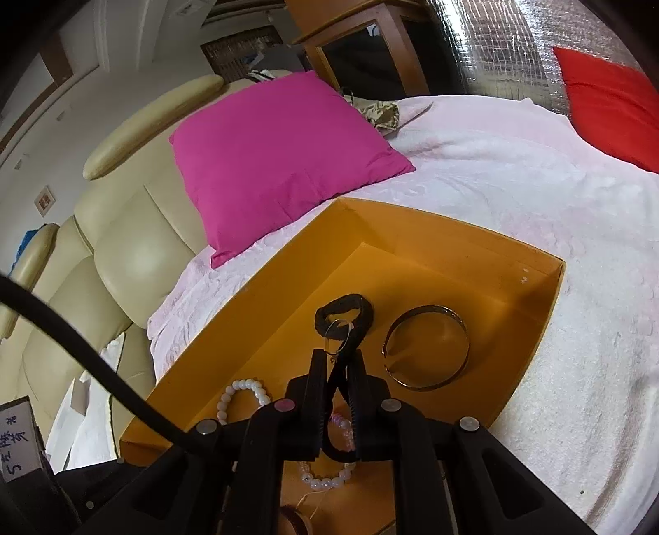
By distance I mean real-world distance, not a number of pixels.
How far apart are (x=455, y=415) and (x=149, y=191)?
2.151ft

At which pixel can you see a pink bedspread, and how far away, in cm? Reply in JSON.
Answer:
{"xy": [514, 185], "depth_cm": 25.4}

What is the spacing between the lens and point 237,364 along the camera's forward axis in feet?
0.746

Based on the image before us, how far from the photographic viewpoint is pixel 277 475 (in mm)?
51

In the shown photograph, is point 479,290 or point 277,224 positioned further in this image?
point 277,224

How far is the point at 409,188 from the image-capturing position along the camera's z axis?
0.336 meters

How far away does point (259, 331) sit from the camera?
9.05 inches

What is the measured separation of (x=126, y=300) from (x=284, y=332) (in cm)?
47.9

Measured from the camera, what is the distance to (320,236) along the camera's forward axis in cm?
23.1

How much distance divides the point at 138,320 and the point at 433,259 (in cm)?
60.5

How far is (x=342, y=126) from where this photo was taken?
377 millimetres

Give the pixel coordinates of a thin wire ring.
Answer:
[338, 333]

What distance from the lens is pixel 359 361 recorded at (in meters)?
0.107

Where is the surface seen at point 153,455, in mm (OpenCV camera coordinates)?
(-199, 183, 181)

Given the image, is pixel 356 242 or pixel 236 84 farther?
pixel 236 84

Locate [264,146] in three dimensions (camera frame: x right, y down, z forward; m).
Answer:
(-0.113, -0.238, 0.358)

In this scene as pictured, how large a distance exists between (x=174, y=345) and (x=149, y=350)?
0.766ft

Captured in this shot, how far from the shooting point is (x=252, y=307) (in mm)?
217

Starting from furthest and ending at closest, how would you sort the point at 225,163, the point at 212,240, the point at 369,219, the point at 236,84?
1. the point at 236,84
2. the point at 212,240
3. the point at 225,163
4. the point at 369,219
